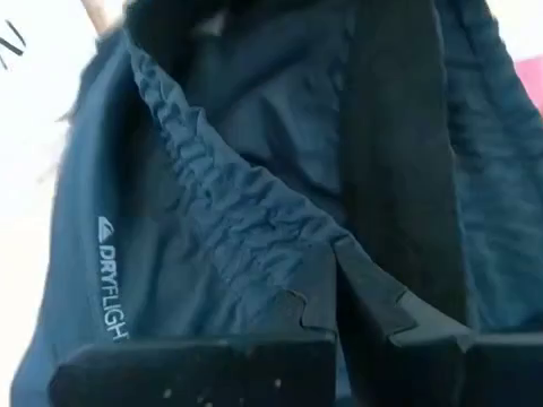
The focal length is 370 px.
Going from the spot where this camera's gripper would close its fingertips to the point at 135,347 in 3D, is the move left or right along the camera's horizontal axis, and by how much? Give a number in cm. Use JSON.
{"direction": "left", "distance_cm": 3.2}

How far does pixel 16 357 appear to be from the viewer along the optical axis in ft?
0.785

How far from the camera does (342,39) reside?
0.187m

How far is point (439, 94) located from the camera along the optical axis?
14.8 cm

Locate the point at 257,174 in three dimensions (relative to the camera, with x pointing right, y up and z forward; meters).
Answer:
(-0.005, 0.012, 0.149)

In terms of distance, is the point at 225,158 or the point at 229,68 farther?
the point at 229,68

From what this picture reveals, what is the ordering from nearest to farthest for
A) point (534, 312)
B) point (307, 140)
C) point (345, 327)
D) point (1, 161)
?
point (345, 327)
point (534, 312)
point (307, 140)
point (1, 161)

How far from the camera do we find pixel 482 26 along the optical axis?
0.538 ft

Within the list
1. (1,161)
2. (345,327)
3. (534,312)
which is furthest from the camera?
(1,161)

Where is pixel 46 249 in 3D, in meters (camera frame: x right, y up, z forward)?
(-0.151, -0.031, 0.259)

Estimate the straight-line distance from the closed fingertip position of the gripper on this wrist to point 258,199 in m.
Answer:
0.051

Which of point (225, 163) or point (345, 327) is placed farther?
point (225, 163)

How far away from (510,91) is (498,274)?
81 millimetres

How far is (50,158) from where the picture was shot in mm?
266

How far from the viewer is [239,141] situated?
18.5cm

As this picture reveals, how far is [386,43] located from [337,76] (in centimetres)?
2.9

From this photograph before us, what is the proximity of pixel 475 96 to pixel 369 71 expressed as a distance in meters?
0.050

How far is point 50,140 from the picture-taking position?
0.267 m

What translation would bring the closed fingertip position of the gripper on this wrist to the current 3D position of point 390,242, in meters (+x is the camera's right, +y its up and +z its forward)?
(0.030, 0.002, 0.039)

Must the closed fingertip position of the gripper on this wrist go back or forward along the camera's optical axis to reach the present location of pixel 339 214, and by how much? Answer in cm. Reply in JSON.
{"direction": "forward", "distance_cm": 5.7}

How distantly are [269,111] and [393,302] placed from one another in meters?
0.138

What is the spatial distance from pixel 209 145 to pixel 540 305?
146mm

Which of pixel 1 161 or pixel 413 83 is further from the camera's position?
pixel 1 161

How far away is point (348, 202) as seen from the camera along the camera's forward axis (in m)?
0.164

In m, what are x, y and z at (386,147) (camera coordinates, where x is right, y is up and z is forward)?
(0.050, 0.025, 0.157)

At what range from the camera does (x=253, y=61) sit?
0.645ft

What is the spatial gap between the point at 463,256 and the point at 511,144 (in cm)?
5.9
